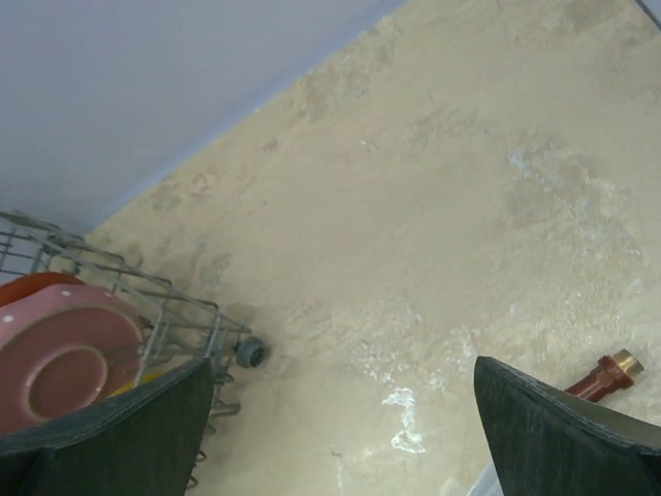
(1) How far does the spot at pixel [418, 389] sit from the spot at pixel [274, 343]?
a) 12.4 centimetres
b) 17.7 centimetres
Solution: b
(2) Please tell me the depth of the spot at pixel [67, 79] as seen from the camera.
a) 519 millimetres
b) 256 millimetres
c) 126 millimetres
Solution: a
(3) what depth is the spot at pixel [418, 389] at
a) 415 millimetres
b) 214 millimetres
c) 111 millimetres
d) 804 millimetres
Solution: a
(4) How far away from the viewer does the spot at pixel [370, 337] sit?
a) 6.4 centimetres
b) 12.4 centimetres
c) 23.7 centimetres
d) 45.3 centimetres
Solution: d
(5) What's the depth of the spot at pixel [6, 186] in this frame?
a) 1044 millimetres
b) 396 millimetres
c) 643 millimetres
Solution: c
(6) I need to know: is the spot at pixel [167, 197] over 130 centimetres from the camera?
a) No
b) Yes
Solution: a
